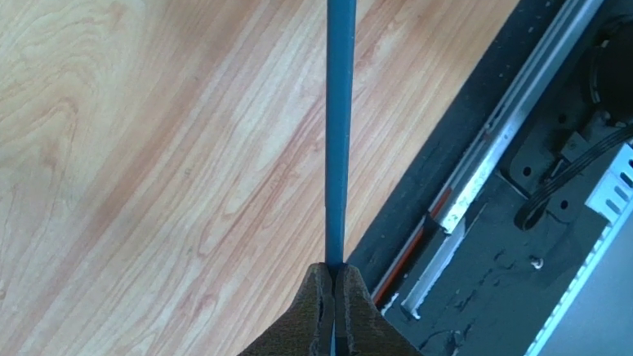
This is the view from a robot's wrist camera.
Say the depth of pixel (236, 95). Use mm. No need to be exact. Number only.
=> 274
Pick the nearer of pixel (383, 230) and pixel (102, 211).
=> pixel (102, 211)
Measure the straight-line distance from pixel (229, 316) to pixel (383, 230). Use mm. No need to be exact. Number only.
=> 104
does pixel (229, 316) sit further than 120 mm away from the lens
=> Yes.
Along the viewing direction, how far away is pixel (99, 352), in mm? No need to be exact. Number only.
=> 273
